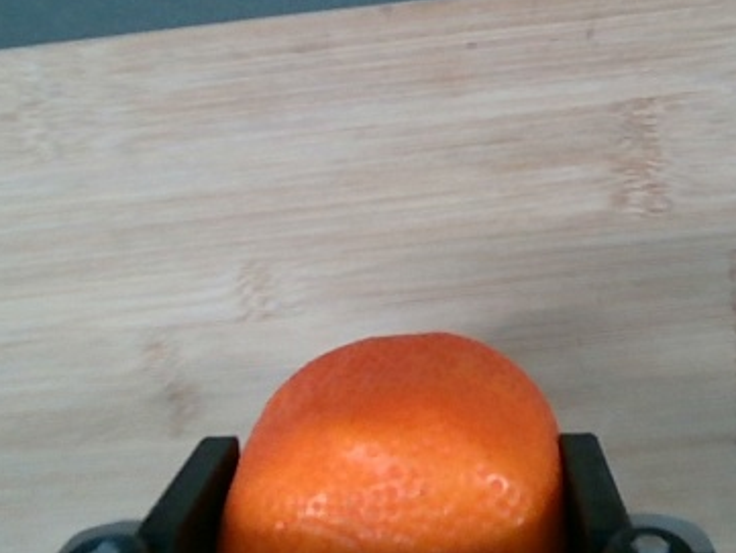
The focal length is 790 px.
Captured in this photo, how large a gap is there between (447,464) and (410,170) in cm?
12.7

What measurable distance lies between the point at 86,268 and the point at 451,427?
0.166 metres

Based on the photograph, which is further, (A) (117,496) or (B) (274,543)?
(A) (117,496)

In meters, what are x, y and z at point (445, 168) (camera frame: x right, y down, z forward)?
(0.024, -0.033, 0.239)

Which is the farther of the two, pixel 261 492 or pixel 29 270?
pixel 29 270

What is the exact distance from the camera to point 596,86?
0.745 ft

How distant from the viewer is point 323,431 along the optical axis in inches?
5.33

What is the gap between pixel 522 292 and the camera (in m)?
0.247

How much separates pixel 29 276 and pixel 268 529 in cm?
16.6

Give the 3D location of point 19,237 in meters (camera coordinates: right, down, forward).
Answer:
(-0.109, -0.013, 0.261)

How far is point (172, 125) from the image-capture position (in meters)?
0.245

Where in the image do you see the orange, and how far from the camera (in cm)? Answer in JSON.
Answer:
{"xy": [390, 503], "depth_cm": 12.7}

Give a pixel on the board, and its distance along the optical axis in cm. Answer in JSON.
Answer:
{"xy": [406, 198], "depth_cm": 24.3}

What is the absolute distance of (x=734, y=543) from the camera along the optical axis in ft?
0.872

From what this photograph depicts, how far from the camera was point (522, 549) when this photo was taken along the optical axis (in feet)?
0.426

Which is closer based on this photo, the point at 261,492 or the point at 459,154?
the point at 261,492

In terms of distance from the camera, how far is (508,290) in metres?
0.248

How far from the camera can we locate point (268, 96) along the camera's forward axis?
0.785ft

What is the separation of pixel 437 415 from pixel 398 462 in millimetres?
11
